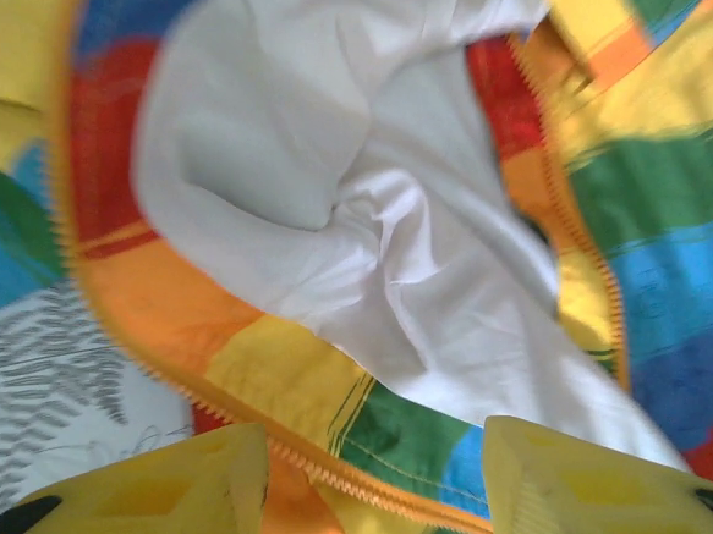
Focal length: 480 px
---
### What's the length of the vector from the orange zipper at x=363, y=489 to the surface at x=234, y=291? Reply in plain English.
Straight line: 9.0 cm.

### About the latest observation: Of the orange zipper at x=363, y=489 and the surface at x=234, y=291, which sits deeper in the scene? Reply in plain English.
That would be the orange zipper at x=363, y=489.

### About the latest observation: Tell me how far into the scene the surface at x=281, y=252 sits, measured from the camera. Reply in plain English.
It's about 16.0 cm away.

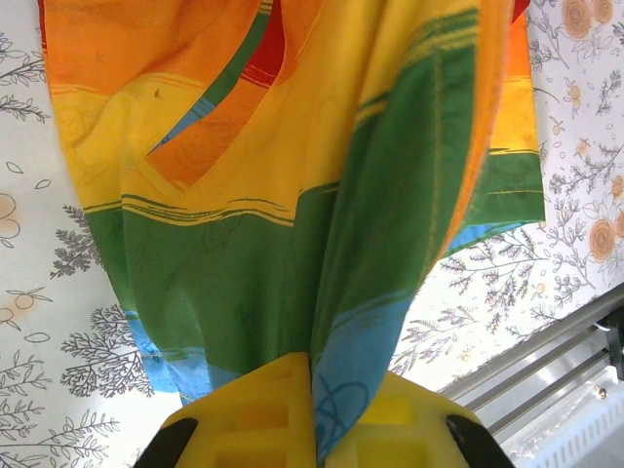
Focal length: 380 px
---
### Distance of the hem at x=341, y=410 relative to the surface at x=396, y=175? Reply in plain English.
Somewhere around 4.1 cm.

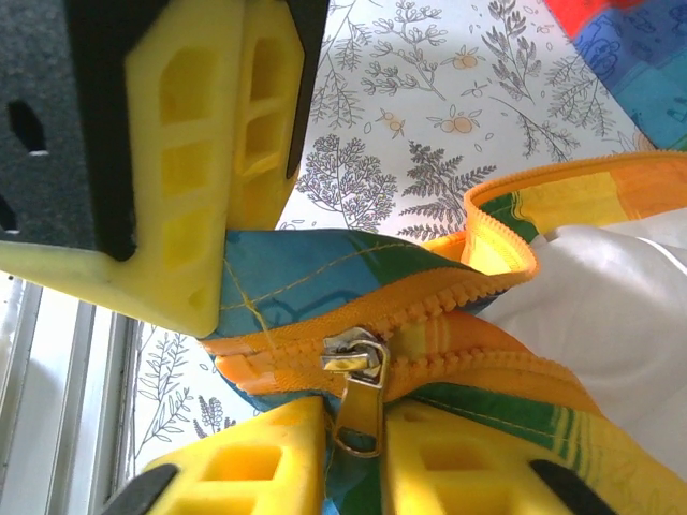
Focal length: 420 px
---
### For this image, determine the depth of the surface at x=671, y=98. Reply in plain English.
The camera is 26.0 cm from the surface at x=671, y=98.

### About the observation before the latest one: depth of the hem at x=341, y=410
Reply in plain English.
The depth is 6.4 cm.

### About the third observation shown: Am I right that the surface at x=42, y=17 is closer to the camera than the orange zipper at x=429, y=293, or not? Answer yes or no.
yes

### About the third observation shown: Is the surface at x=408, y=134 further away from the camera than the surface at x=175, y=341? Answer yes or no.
yes

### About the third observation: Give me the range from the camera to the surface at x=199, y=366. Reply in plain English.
Depth: 20.5 cm.

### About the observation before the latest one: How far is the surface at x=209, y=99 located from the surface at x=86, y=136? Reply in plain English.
The distance is about 5.7 cm.

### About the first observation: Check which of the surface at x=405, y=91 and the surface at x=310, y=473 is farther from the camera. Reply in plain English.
The surface at x=405, y=91 is further away.

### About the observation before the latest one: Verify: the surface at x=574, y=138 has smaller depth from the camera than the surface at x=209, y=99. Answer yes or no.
no

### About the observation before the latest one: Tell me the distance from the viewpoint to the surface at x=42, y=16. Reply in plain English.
Looks like 16.3 cm.

